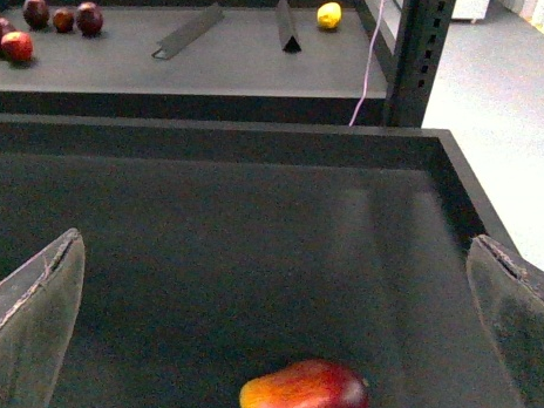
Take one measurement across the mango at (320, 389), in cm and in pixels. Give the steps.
Real size ≈ 12.1 cm
Edge pixels: (240, 389), (366, 389)
Apparent size = 366 − 240 = 126 px
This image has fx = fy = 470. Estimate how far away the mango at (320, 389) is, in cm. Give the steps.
Depth = focal length × real size / apparent size = 470 × 12.1 / 126 = 45.1 cm
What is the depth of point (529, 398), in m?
0.082
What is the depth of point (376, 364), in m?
0.496
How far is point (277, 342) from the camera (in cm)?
51.8
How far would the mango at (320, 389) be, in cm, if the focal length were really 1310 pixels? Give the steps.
Depth = focal length × real size / apparent size = 1310 × 12.1 / 126 = 125.8 cm
